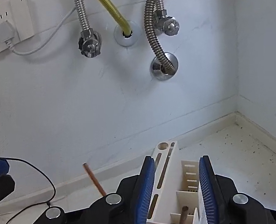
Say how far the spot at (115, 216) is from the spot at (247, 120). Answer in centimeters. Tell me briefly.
The spot at (247, 120) lies at a distance from the spot at (115, 216) of about 56.1 cm.
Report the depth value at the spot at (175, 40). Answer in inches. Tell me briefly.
From where the picture was taken, the spot at (175, 40) is about 16.6 in away.
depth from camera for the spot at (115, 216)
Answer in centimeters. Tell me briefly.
Seen from the camera, the spot at (115, 216) lies at a depth of 7.5 cm.
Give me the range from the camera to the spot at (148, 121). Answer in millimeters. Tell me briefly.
From the viewpoint of this photo, the spot at (148, 121) is 498 mm away.
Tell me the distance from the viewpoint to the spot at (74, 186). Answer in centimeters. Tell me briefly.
From the lens, the spot at (74, 186) is about 50.6 cm away.
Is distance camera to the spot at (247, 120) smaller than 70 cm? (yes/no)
yes
